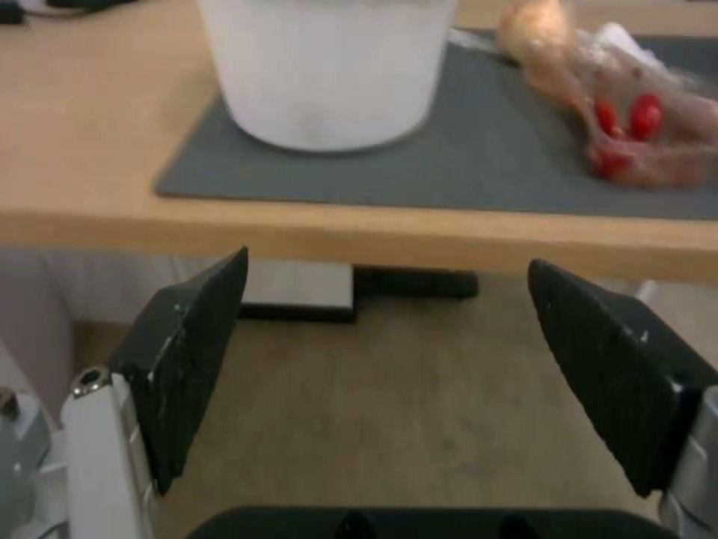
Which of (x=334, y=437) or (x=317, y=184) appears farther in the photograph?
(x=334, y=437)

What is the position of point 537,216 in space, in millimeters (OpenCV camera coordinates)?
(118, -27, 240)

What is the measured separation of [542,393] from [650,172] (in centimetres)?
103.3

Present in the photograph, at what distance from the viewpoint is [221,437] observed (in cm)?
104.9

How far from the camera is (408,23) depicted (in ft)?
0.755

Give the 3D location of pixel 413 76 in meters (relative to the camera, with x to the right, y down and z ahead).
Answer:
(0.038, -0.103, 0.258)

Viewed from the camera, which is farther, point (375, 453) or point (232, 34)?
point (375, 453)

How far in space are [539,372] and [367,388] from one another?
57.4cm

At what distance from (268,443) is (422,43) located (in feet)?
3.222

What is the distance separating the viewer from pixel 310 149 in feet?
0.894

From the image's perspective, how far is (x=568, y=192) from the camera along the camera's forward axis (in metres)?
0.257

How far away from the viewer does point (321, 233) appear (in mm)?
233

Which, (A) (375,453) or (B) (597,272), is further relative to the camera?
(A) (375,453)

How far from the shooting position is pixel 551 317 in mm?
113

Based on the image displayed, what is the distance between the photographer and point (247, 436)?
3.456 ft

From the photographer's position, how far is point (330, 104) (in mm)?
251

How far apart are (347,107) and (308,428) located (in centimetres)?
93.6

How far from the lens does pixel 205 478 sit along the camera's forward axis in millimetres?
979

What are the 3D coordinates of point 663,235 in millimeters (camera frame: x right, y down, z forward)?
(194, -17, 230)

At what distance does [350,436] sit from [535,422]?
560 millimetres

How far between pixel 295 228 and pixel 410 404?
0.965m
